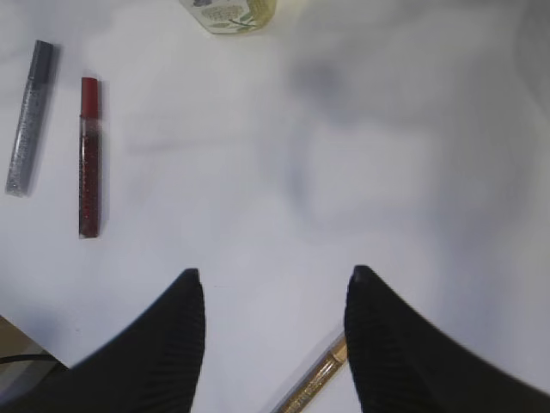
**Question:** A curtain drawn sideways across the camera's view hides the bottle seen at column 220, row 16 sooner than the gold glue pen seen at column 335, row 357. Was it drawn from the right or left?
Options: left | right
**Answer:** left

**Question:** Facing the camera, which way do I nudge the bottle seen at column 220, row 16 so it gets nearer the gold glue pen seen at column 335, row 357, my right or left?
Options: right | left
**Answer:** left

